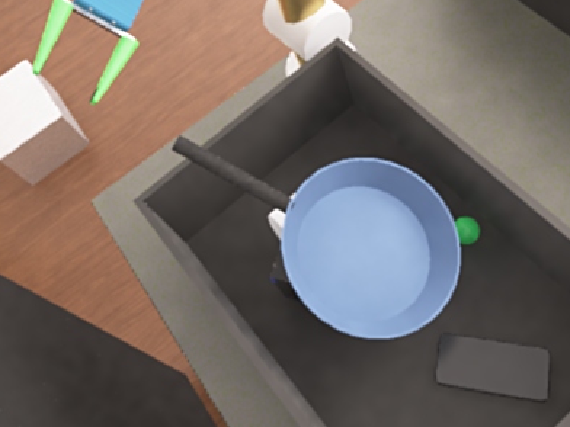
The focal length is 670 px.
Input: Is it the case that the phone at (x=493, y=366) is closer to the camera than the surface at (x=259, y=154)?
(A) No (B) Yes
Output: B
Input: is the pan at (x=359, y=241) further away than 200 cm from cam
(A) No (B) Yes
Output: A
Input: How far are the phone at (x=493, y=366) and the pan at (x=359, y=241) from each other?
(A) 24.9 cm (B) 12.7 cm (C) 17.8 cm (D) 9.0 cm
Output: A
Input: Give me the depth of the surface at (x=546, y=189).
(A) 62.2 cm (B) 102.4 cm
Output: B
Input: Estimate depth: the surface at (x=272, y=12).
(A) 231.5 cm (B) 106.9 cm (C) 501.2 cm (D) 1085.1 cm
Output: B
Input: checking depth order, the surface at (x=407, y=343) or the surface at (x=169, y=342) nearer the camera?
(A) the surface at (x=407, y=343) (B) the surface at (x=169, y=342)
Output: A
